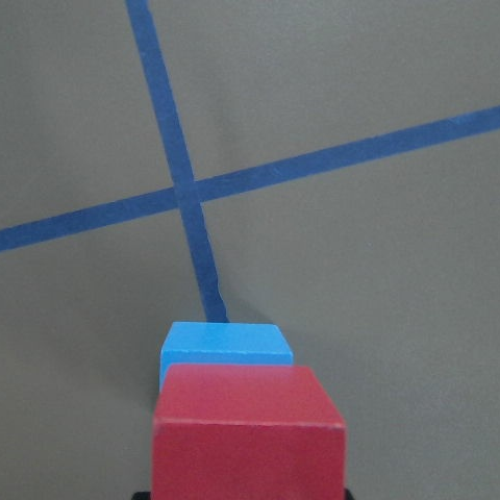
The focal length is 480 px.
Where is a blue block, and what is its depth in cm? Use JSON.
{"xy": [191, 343], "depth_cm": 18.6}
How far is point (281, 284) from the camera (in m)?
0.222
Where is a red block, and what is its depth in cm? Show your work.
Position in the image: (249, 431)
Edge pixels: (154, 432), (345, 432)
Size in the image = 345 - 154 = 191 px
Actual size ≈ 5.0 cm
Depth = focal length * actual size / size in the image = 480 * 5.0 / 191 = 12.6 cm
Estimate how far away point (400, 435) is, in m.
0.224
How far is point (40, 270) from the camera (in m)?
0.226
